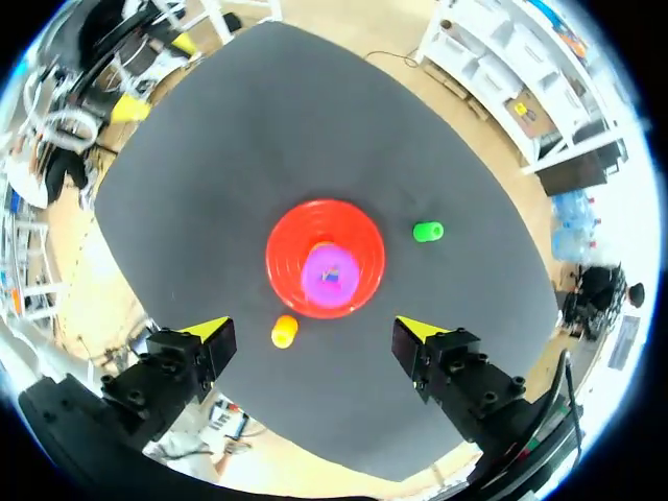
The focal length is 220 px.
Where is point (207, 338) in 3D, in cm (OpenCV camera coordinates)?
(-4.8, 4.0, 7.8)

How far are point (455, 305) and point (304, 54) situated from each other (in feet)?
1.843

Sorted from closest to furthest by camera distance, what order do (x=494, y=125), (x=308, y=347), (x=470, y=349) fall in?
1. (x=470, y=349)
2. (x=308, y=347)
3. (x=494, y=125)

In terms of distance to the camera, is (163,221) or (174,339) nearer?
(174,339)

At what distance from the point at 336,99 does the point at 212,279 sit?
370mm

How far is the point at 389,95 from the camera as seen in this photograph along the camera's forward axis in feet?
1.070

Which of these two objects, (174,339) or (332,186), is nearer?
(174,339)

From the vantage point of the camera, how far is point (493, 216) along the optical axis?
0.324m

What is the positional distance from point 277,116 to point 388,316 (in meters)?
0.379

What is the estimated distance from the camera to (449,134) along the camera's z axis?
1.067 feet

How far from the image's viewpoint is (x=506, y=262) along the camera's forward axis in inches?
12.75

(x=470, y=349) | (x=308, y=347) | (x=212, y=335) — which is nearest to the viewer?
(x=470, y=349)

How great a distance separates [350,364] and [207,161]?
1.378 feet

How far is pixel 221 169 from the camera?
12.82 inches

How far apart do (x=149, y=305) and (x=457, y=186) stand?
61.6cm

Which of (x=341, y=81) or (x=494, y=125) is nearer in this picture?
(x=341, y=81)

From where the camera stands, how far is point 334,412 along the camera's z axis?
1.056 ft

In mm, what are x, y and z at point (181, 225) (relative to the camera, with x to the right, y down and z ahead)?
(-241, -31, 325)

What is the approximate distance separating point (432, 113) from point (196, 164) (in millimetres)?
442

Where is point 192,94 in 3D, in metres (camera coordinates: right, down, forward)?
(-0.271, -0.314, 0.325)

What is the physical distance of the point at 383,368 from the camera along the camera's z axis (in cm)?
32.3

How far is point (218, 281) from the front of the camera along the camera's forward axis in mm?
324

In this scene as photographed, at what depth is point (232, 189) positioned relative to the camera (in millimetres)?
325
